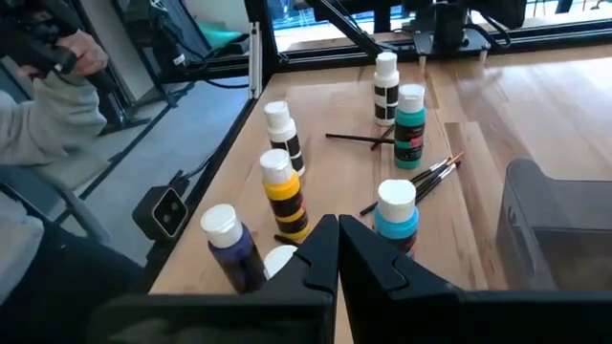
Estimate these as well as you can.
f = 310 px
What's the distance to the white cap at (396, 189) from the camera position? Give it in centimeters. 22.6 cm
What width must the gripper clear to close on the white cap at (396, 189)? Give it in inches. 1.0 in
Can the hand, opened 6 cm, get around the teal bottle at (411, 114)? yes
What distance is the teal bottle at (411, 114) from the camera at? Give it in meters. 0.337 m
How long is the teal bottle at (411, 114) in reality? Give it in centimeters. 10.2 cm
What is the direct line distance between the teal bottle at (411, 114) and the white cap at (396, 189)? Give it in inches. 5.6 in
